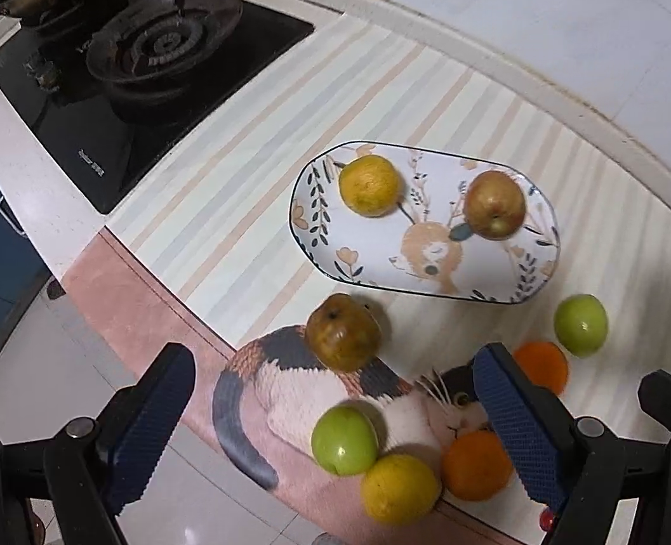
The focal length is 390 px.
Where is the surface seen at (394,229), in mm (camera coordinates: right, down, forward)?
(59, -42, 387)

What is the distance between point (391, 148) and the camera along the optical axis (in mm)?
396

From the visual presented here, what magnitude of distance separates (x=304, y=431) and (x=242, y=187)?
260 mm

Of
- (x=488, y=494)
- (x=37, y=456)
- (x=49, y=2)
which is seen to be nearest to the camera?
(x=37, y=456)

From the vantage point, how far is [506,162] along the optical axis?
424mm

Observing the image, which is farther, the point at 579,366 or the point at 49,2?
the point at 49,2

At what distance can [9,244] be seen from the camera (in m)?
0.927

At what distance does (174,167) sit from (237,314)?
0.644ft

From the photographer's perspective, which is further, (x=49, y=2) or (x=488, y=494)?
(x=49, y=2)

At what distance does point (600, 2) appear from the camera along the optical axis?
0.278m

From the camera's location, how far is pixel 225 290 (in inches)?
14.71

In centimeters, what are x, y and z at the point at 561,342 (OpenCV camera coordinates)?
(22.4, 7.4, 33.8)

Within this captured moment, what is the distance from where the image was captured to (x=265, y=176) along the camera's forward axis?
0.416 m

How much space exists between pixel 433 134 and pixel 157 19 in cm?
47.9

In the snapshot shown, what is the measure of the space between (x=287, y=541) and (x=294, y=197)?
104.7 cm

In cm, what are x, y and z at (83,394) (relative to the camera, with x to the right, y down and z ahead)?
(-83.9, 42.9, 106.8)

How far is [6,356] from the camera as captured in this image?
108.2cm

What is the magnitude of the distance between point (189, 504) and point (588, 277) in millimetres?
1169

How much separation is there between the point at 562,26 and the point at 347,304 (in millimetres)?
412

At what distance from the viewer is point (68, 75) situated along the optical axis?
48.4cm

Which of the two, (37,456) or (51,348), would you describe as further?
(51,348)

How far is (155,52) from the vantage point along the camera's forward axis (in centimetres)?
46.7

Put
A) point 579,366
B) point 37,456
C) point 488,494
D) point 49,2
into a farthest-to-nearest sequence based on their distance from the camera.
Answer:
point 49,2 → point 579,366 → point 488,494 → point 37,456
